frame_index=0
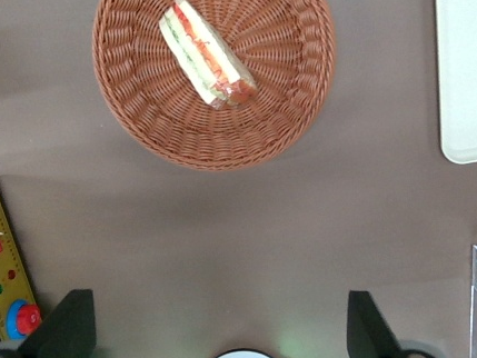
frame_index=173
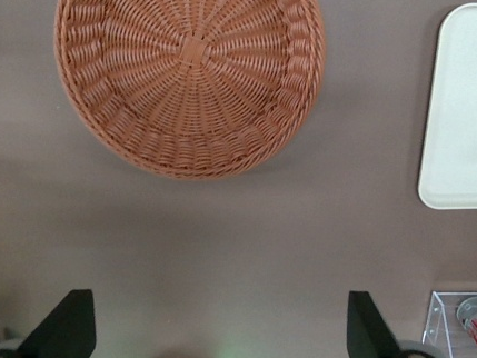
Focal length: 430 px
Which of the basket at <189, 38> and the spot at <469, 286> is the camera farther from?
Ranking the basket at <189, 38> and the spot at <469, 286> by depth, the farther comes out as the spot at <469, 286>.

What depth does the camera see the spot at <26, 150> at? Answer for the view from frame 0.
Judging by eye, the spot at <26, 150> is 62.2 cm from the camera.

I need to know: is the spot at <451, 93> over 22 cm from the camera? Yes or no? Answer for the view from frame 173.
yes

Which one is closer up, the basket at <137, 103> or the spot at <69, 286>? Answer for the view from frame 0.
Looking at the basket at <137, 103> and the spot at <69, 286>, the camera sits closer to the basket at <137, 103>.

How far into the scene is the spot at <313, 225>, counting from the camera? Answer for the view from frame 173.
The spot at <313, 225> sits 60.6 cm from the camera.

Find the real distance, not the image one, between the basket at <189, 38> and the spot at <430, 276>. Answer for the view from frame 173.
The segment joining the basket at <189, 38> and the spot at <430, 276> has a length of 48.1 cm.

